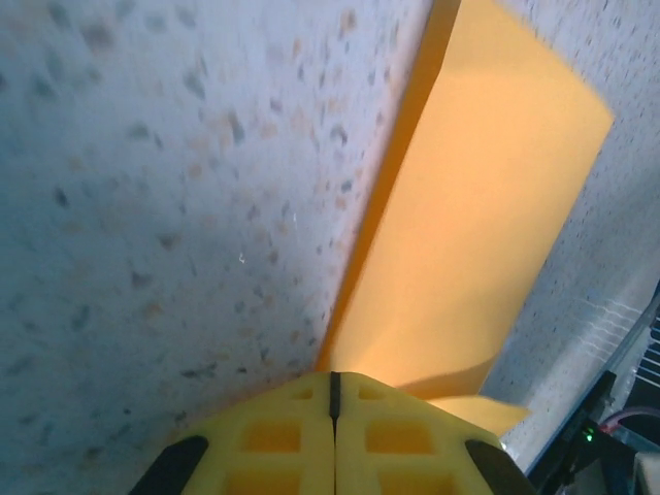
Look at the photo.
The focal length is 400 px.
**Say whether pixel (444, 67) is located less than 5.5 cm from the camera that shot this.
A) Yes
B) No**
B) No

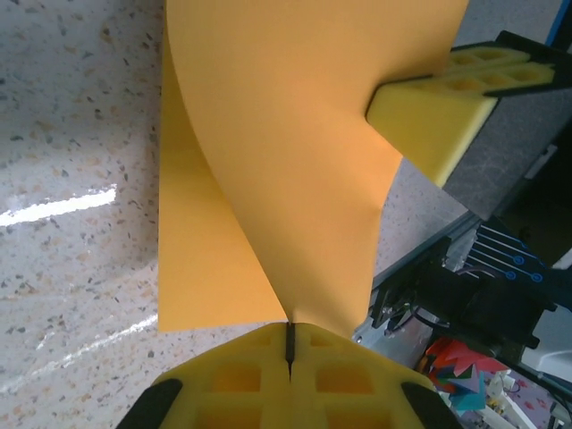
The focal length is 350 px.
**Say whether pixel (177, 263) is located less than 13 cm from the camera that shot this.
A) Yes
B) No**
B) No

